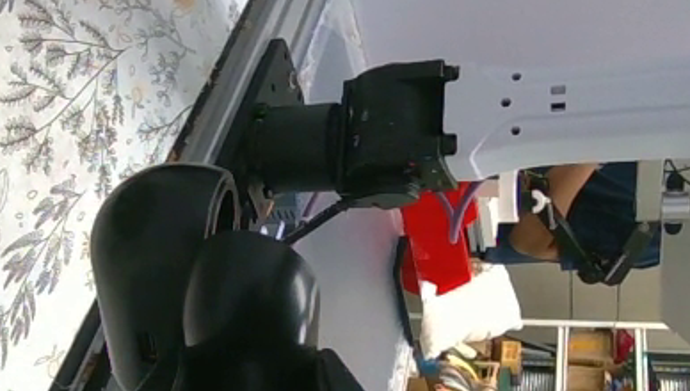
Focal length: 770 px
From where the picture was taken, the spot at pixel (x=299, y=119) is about 0.534 m away.
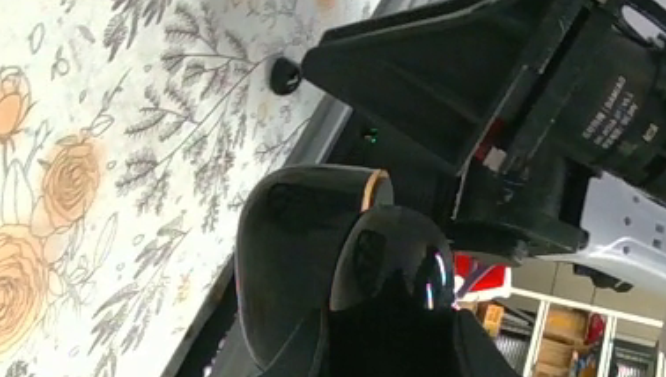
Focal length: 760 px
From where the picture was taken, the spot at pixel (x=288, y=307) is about 0.151 m away.
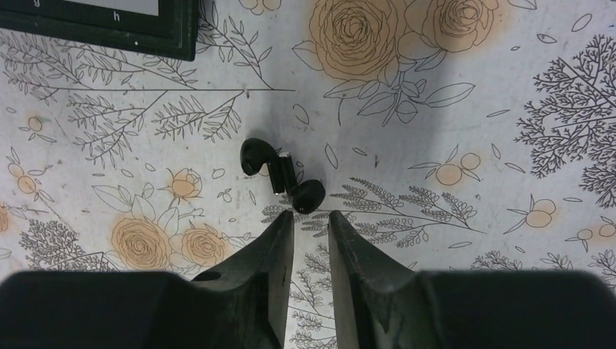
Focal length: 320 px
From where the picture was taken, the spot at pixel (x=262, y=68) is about 0.146 m away.
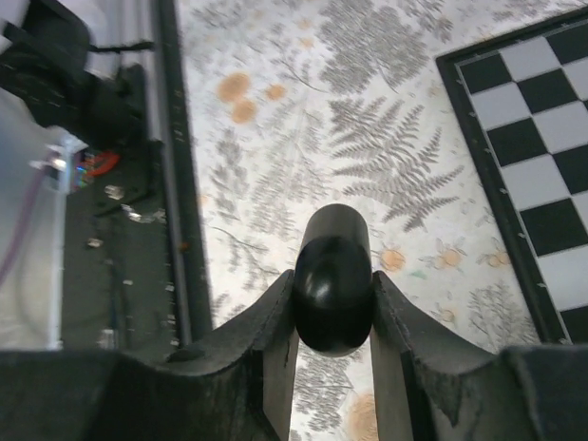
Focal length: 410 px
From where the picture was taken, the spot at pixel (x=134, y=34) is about 0.564 m away.
